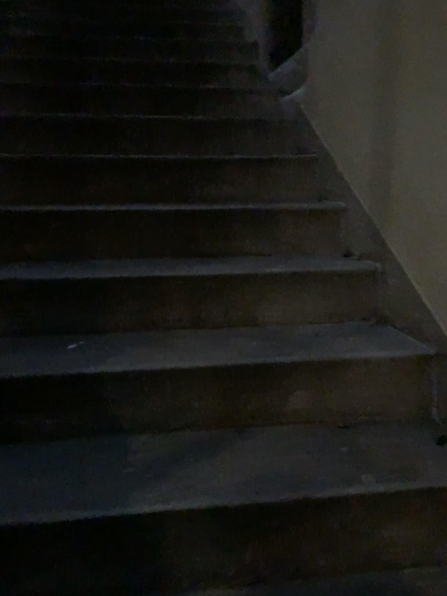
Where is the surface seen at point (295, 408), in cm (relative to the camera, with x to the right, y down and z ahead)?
(18, 28, 143)

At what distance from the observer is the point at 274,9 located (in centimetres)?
324

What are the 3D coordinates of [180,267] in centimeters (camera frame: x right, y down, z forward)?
(-13, -9, 173)

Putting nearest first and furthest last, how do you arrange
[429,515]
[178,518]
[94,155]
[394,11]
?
[178,518]
[429,515]
[394,11]
[94,155]

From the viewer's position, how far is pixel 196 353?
1454 mm

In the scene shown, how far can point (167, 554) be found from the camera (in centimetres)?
110

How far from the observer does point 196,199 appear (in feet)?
6.90

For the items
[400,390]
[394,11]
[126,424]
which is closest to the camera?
[126,424]

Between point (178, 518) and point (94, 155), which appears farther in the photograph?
point (94, 155)

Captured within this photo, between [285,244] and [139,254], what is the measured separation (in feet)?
1.70

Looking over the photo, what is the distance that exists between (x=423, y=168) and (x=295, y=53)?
147 cm

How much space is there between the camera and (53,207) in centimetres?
190

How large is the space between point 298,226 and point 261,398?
2.71 feet

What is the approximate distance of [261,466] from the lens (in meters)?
1.23

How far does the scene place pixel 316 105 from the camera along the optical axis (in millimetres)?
2346

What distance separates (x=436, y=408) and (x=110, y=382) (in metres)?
0.84

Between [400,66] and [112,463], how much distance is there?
1.32 metres

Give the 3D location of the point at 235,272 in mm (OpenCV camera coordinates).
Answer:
(37, -77, 1703)

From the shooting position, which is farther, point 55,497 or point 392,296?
point 392,296

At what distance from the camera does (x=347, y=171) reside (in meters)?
2.04

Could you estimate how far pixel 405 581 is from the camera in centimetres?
113

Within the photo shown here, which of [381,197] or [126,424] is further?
[381,197]

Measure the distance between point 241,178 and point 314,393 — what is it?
3.67ft
